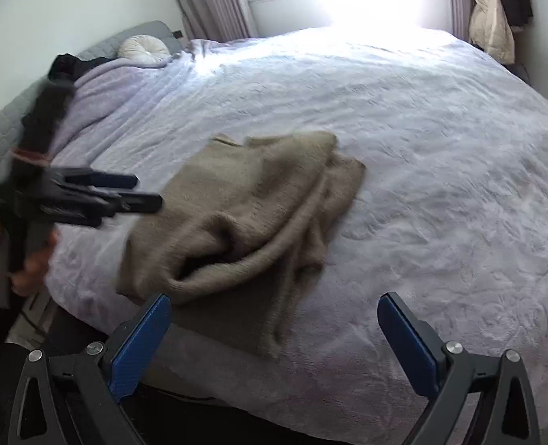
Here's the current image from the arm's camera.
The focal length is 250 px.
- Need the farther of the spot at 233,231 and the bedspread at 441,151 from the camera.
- Farther: the bedspread at 441,151
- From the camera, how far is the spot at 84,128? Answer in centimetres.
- About 70.5 centimetres from the camera.
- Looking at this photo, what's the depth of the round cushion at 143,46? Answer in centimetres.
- It's about 104.4 centimetres away.
